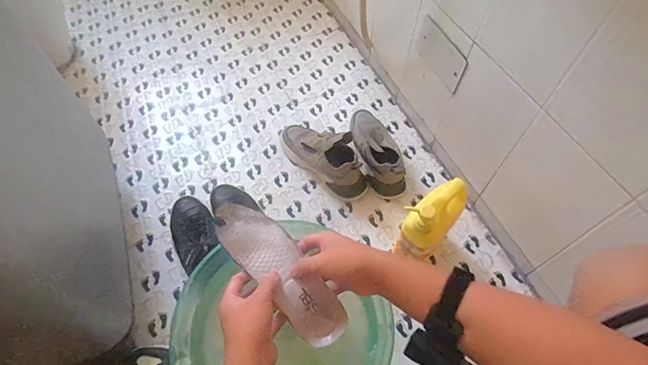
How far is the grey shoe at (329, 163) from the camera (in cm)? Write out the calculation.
Opposite edges: (284, 128), (365, 192)
True size parallel to the image plane ≈ 27.3 cm
Size in the image = √((365 − 284)² + (192 − 128)²) = 103 px
Focal length ≈ 370 px
Distance = focal length × true size ÷ size in the image = 370 × 27.3 ÷ 103 = 98.1 cm
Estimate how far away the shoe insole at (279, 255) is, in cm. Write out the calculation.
Opposite edges: (225, 206), (338, 338)
True size parallel to the image plane ≈ 24.3 cm
Size in the image = √((338 − 225)² + (338 − 206)²) = 174 px
Distance = focal length × true size ÷ size in the image = 370 × 24.3 ÷ 174 = 51.7 cm
